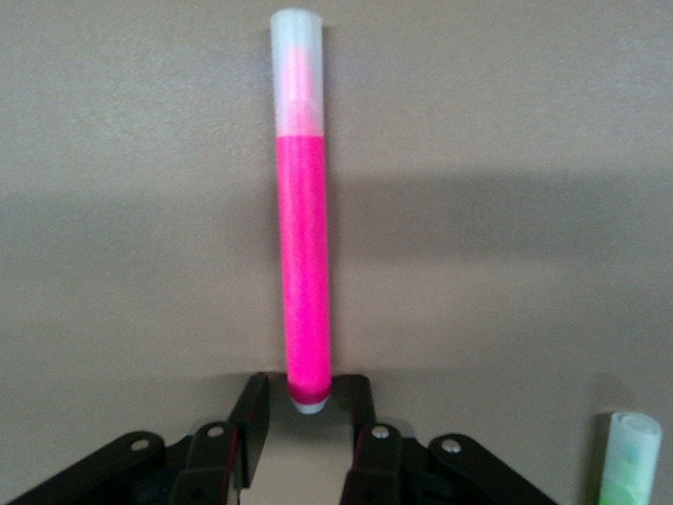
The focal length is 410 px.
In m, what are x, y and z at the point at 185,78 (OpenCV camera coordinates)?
(-0.051, -0.058, 0.133)

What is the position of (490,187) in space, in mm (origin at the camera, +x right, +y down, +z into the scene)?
(52, -23, 139)

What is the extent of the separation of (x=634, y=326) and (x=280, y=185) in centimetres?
13.8

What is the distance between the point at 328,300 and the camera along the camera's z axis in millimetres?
142

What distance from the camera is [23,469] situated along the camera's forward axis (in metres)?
0.17

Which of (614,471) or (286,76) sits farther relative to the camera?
(614,471)

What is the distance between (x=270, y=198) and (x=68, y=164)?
0.234 ft

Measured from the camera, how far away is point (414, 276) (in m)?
0.15

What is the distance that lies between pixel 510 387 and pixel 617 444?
4.6cm

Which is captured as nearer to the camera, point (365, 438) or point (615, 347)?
point (365, 438)

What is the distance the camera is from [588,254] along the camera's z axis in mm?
143

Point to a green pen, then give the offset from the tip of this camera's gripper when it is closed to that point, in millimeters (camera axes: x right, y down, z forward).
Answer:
(629,458), offset (120, 17, -12)

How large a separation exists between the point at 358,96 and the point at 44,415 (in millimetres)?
173

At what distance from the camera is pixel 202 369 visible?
0.513 feet

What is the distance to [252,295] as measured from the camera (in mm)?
149

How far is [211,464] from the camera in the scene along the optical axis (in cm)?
10.1

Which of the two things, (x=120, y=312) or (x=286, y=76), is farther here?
(x=120, y=312)

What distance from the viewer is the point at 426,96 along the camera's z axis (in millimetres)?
133
